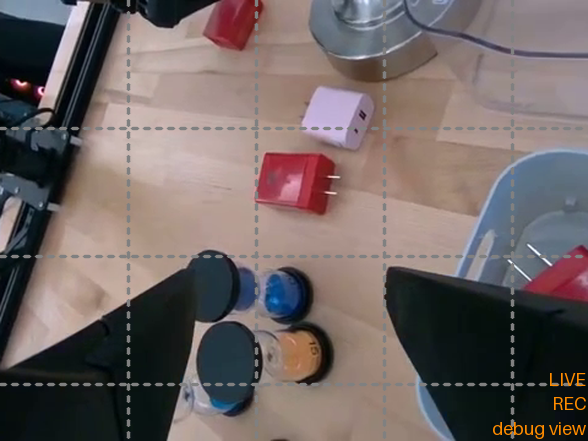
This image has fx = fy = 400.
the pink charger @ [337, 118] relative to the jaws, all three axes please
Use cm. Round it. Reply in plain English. That's 5 cm right, 2 cm up and 22 cm forward.
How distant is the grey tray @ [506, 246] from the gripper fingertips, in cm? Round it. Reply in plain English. 18 cm.
